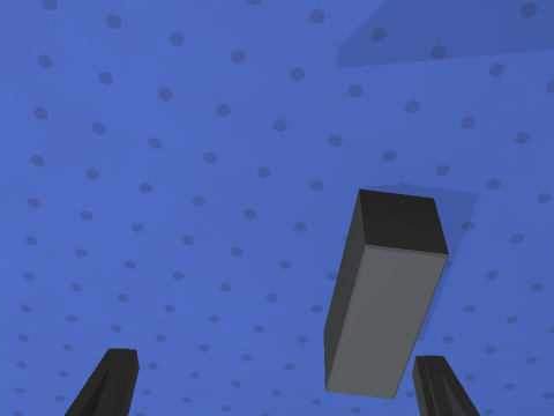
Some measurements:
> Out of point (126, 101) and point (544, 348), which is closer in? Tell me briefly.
Between point (126, 101) and point (544, 348), the lens is nearest to point (126, 101).
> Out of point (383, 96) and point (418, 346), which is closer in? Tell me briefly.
Between point (383, 96) and point (418, 346), the lens is nearest to point (383, 96).
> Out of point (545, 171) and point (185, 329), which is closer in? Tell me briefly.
Between point (545, 171) and point (185, 329), the lens is nearest to point (545, 171).
